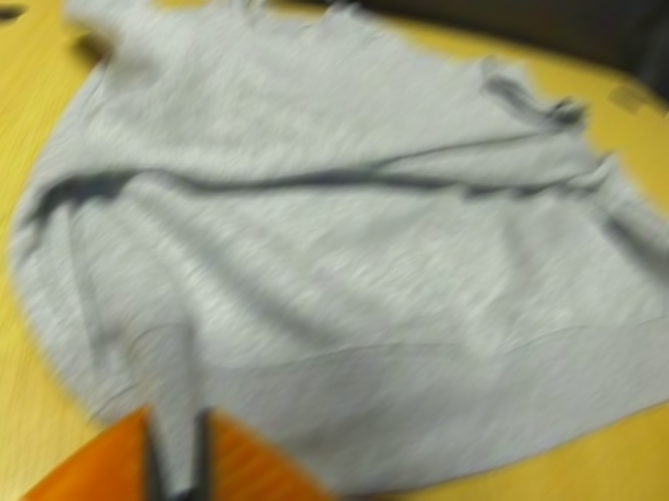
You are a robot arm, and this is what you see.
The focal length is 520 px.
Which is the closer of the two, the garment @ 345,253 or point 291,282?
Point 291,282
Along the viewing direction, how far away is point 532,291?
23.5 centimetres
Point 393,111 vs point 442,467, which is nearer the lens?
Point 442,467
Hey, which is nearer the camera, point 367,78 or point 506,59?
Point 367,78
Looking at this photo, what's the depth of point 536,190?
30.8 centimetres
